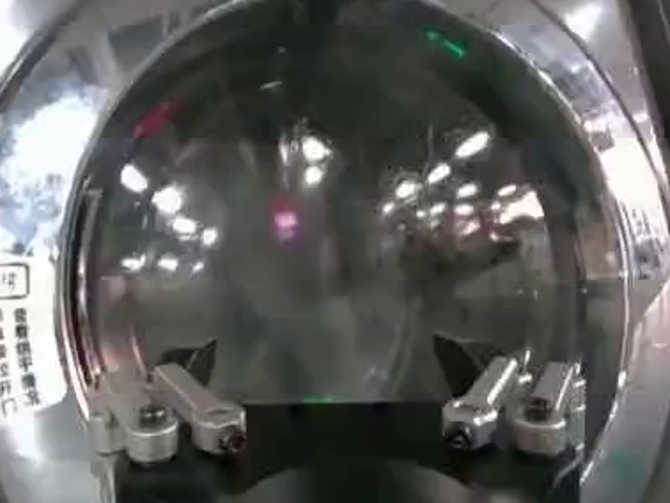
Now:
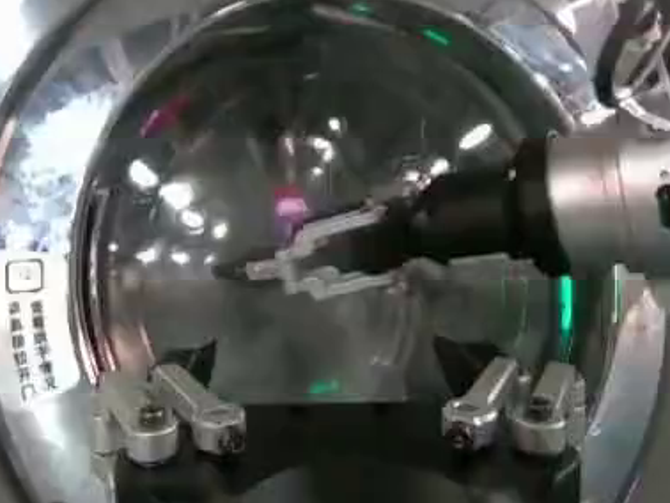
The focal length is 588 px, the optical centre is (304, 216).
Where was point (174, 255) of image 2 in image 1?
[166, 261]
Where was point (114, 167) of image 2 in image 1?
[106, 167]
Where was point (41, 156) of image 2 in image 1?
[27, 155]
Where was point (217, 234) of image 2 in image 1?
[210, 239]
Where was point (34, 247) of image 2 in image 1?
[19, 250]
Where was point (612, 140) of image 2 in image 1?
moved
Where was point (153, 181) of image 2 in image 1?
[145, 183]
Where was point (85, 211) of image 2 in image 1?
[76, 213]
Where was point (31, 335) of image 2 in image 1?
[13, 345]
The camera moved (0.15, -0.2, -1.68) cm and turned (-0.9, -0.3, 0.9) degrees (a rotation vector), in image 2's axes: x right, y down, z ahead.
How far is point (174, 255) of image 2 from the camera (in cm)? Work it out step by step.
Same point in image 1: (166, 261)
Lens distortion: small
Without the rotation = (166, 261) rotated by (0.9, 0.3, -0.9) degrees = (170, 254)
Disparity in x = 170 − 174 = -4 px, too small to triangulate
Depth ≈ 44.7 cm
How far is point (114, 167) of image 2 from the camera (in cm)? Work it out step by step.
Same point in image 1: (106, 167)
Lens distortion: small
Without the rotation = (106, 167) rotated by (0.9, 0.3, -0.9) degrees = (108, 161)
Disparity in x = 108 − 114 = -6 px, too small to triangulate
Depth ≈ 42.7 cm
